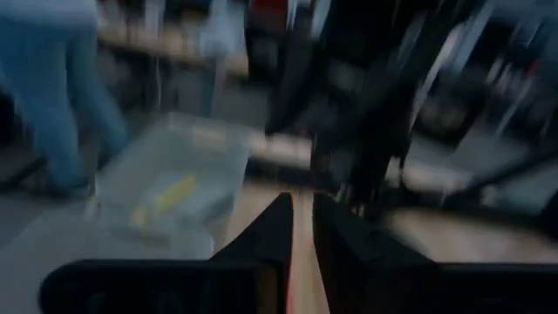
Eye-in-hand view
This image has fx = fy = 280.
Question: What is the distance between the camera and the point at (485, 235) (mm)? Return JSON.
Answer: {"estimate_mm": 493}

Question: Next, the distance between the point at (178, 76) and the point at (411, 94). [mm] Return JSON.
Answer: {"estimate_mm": 2996}

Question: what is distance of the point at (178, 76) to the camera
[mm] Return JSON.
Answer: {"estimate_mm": 2850}

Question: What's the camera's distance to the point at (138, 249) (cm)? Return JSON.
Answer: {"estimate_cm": 25}

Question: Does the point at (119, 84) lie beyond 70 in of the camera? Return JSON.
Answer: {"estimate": true}

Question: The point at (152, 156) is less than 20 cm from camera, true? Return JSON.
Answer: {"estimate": false}

